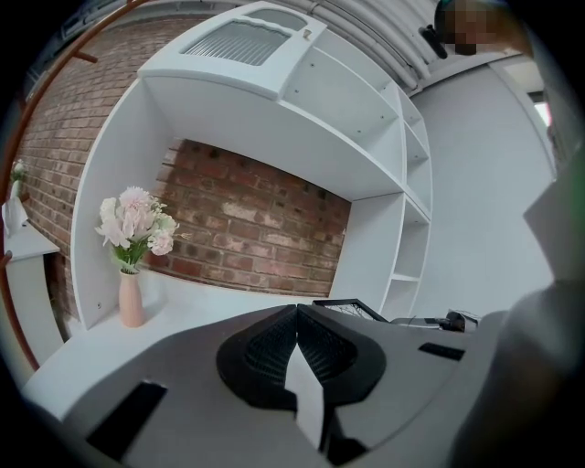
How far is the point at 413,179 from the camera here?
51.3 centimetres

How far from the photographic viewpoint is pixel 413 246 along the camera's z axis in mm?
477

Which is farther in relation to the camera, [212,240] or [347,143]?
[212,240]

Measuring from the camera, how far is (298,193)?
0.535 metres

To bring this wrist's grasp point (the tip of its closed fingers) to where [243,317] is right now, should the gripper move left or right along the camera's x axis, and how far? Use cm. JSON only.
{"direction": "left", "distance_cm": 4.2}

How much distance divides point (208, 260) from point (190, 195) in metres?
0.230

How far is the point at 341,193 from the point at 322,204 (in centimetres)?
10.5

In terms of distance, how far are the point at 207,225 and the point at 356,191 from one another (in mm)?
516

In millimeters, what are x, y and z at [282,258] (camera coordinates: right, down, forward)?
(-39, 89, 528)

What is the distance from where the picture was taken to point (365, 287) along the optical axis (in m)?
0.386

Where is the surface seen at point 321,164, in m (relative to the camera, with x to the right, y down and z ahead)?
(0.077, -0.192, 0.349)

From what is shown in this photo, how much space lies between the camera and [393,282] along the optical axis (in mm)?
522

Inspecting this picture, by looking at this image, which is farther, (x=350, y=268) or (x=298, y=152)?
(x=350, y=268)

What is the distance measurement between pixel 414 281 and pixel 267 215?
2.097ft

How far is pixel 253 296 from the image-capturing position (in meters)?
0.414

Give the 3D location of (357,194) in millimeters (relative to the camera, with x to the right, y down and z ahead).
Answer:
(232, -148, 459)

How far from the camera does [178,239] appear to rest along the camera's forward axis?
384 mm

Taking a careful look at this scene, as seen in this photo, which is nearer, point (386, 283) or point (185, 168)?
point (386, 283)

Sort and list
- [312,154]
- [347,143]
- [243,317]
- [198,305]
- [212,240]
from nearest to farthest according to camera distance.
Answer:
[243,317]
[347,143]
[312,154]
[198,305]
[212,240]

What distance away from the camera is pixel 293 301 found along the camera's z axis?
46.7 centimetres

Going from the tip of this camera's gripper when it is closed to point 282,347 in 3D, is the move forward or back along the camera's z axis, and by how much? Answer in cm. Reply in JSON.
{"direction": "back", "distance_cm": 2.6}

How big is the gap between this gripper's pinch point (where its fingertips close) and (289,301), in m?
0.394

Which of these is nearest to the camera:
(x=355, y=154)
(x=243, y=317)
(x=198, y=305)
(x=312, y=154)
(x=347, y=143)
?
(x=243, y=317)

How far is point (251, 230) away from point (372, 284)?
42.9cm

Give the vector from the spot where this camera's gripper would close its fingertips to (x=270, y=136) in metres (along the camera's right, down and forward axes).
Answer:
(-0.061, -0.283, 0.170)

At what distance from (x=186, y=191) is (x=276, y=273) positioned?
435 millimetres

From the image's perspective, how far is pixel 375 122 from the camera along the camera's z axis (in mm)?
412
